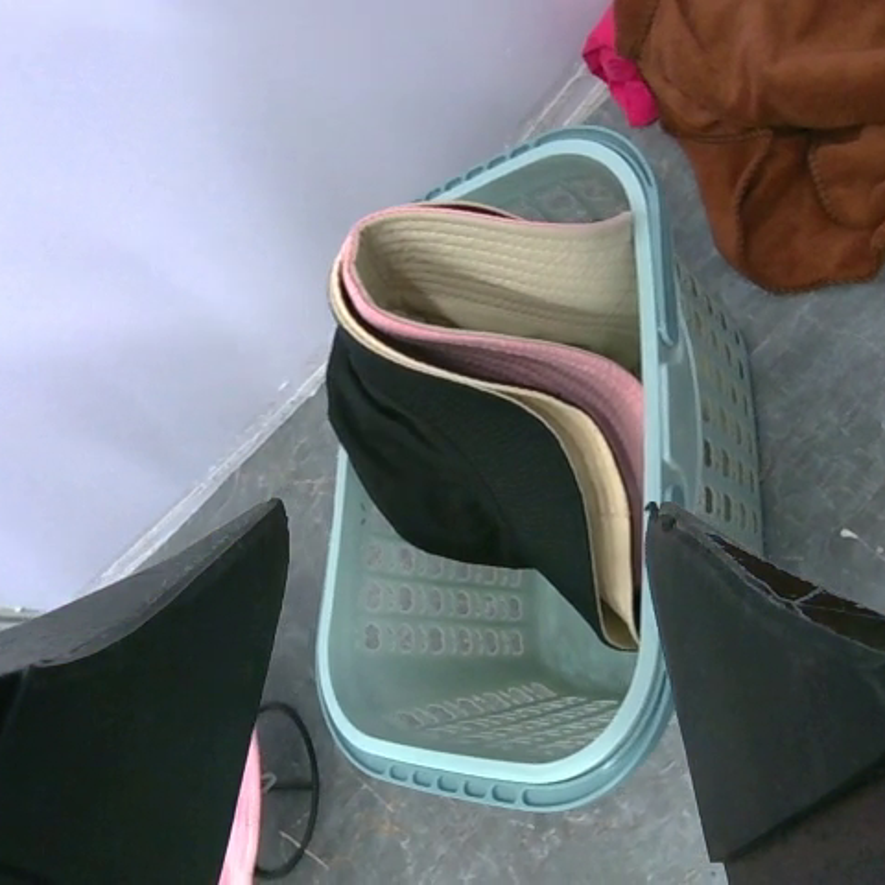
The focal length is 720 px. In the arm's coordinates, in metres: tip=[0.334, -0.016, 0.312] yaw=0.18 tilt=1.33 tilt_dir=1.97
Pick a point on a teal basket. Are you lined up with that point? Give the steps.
Teal basket: at (467, 686)
Spot straight below the gripper: (862, 632)
Offset right in the image ≈ -0.191 m
Offset up in the image ≈ -0.023 m
Image right, in the arm's axes = (cos(yaw), sin(yaw)) = (cos(0.18), sin(0.18)) = (0.984, 0.179)
Image up, in the arm's axes = (-sin(yaw), cos(yaw)) = (-0.179, 0.984)
Move = offset right × image right + offset up × image up = -0.191 × (0.984, 0.179) + (-0.023) × (-0.179, 0.984) = (-0.184, -0.057) m
Goal = tip + move = (0.334, -0.016) + (-0.184, -0.057) = (0.150, -0.073) m
Distance to move = √((-0.184)² + (-0.057)²) = 0.193 m
Lined up (within 0.02 m)? 0.193 ≥ 0.02, so no
